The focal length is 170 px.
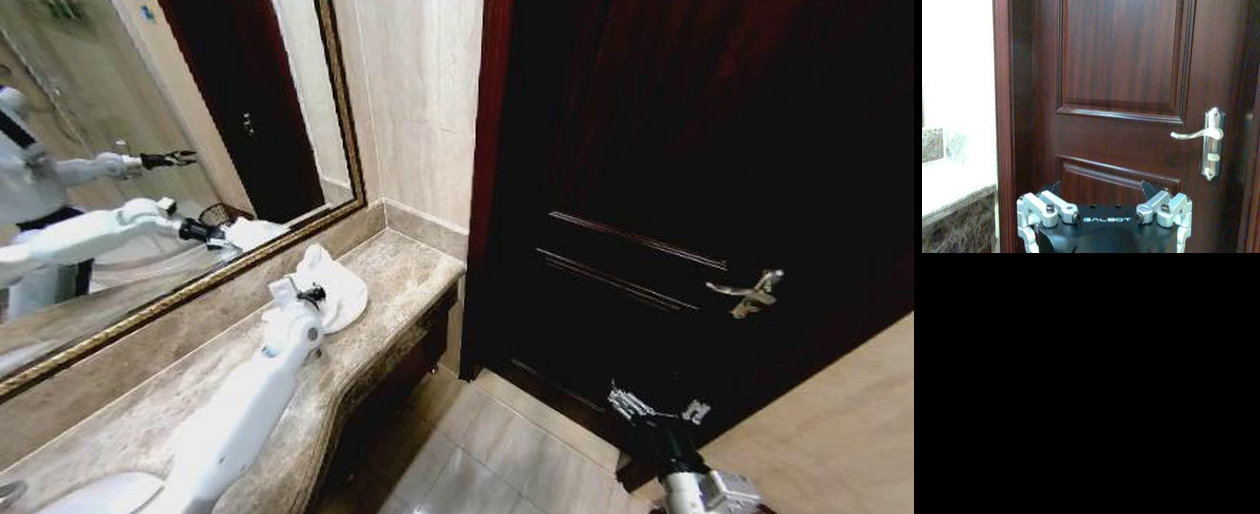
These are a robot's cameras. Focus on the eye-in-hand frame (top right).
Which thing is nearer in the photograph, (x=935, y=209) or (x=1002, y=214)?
(x=935, y=209)

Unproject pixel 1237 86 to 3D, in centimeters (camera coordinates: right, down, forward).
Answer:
(36.3, -7.7, 42.3)

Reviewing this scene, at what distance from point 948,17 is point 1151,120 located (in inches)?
36.07

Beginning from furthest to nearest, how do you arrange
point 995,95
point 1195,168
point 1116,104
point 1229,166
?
point 995,95
point 1116,104
point 1195,168
point 1229,166

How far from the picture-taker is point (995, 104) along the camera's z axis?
0.632 m

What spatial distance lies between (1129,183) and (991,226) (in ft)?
1.864

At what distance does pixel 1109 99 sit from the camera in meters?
0.576

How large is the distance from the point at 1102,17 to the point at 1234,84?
1.315 feet

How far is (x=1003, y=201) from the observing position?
26.20 inches

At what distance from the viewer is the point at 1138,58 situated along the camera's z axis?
529 millimetres

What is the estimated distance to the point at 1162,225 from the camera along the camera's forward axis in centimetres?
13.3

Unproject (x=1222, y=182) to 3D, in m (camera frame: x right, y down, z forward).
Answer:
(0.350, 0.110, 0.453)

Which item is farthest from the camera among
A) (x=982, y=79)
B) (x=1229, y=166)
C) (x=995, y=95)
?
(x=982, y=79)

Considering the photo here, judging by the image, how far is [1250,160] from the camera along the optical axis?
0.361m

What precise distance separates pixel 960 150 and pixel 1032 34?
1.627 ft

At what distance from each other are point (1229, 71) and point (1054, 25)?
56.1 cm

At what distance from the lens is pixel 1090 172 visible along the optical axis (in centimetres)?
62.6

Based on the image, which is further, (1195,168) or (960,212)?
(960,212)

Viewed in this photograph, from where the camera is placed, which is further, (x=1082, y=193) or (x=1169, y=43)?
(x=1082, y=193)

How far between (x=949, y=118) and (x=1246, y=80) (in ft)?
3.550

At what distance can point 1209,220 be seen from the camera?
474 millimetres

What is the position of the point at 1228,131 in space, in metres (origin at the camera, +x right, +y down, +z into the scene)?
(0.354, 0.008, 0.440)

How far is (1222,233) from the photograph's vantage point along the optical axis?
454 millimetres
